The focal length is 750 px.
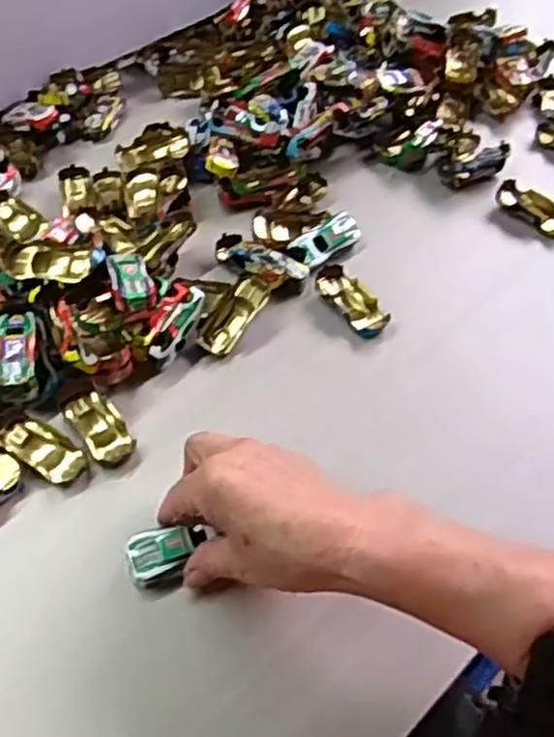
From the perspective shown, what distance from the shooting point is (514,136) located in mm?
716

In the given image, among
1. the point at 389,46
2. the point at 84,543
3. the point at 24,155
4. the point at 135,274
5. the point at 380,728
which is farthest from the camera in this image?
the point at 389,46

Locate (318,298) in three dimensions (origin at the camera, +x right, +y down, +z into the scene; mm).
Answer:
(30, -52, 560)

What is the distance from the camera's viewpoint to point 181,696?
39.7 cm

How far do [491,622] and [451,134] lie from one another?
48.7cm

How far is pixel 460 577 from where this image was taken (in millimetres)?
336

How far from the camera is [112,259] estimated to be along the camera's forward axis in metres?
0.53

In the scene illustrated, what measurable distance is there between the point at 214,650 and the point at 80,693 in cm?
7.5

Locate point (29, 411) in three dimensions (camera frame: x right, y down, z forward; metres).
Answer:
(-0.162, 0.028, 0.473)

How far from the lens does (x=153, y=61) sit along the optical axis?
2.357 feet

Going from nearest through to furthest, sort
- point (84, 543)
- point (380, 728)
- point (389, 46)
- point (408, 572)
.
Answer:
point (408, 572), point (380, 728), point (84, 543), point (389, 46)

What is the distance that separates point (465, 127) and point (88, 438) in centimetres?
46.0

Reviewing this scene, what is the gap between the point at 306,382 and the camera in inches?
20.82

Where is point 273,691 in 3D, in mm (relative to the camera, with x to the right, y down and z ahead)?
(-3, 170, 397)

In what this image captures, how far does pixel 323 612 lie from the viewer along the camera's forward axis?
0.42m

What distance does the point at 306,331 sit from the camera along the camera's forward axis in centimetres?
54.9

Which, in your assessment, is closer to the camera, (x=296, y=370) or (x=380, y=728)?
(x=380, y=728)

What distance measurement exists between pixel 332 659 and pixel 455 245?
365mm

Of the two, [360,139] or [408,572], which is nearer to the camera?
[408,572]

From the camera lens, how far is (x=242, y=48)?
2.537 ft

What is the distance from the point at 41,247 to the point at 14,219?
0.08 meters

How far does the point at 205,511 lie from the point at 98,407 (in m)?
0.15
